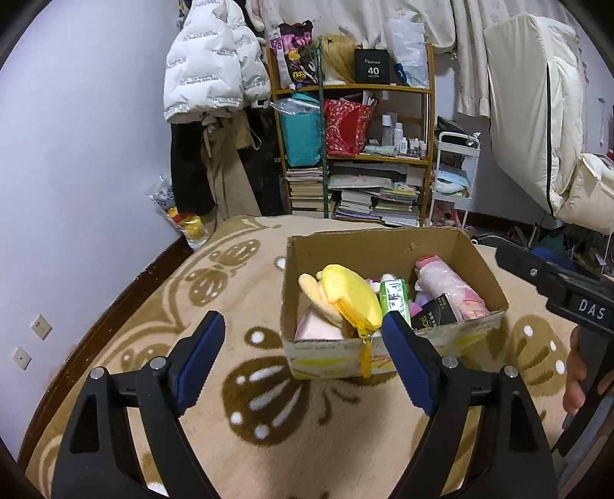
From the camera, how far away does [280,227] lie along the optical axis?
0.547 m

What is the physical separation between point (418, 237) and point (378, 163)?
821 mm

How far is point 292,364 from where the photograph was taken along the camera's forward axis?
0.723 ft

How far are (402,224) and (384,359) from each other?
967 mm

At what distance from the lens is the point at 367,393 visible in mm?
234

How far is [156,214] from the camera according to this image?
3.400 feet

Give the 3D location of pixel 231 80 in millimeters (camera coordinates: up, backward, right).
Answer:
(586, -634, -247)

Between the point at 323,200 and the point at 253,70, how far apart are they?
627 mm

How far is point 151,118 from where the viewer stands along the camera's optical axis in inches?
33.61

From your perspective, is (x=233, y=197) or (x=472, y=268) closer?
(x=472, y=268)

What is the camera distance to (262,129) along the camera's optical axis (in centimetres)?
109.6

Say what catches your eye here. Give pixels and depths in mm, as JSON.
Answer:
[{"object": "yellow plush pouch", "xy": [345, 296], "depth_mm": 199}, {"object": "open brown cardboard box", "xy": [368, 246], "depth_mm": 300}, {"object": "plush beige blanket", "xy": [246, 307], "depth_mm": 343}]

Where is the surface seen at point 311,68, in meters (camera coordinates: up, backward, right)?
(0.784, -0.795, 0.035)

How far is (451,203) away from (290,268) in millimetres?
1218

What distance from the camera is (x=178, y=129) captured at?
0.806m

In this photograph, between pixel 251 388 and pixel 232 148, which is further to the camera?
pixel 232 148

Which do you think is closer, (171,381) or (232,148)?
(171,381)

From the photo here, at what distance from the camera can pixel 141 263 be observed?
1003 millimetres
